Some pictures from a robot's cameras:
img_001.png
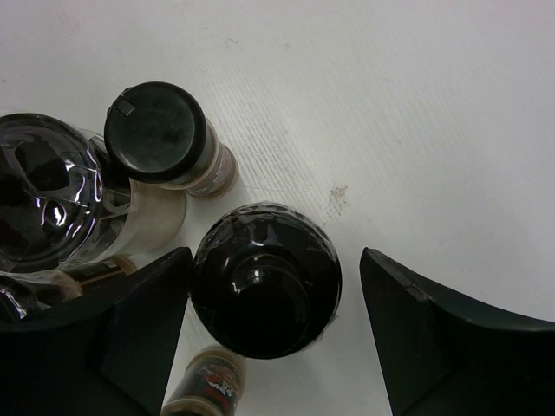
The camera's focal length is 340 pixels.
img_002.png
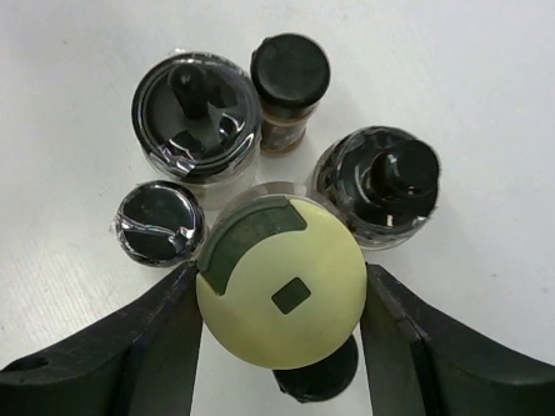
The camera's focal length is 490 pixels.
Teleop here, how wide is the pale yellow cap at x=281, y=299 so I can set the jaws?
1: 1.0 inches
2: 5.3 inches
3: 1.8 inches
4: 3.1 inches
3
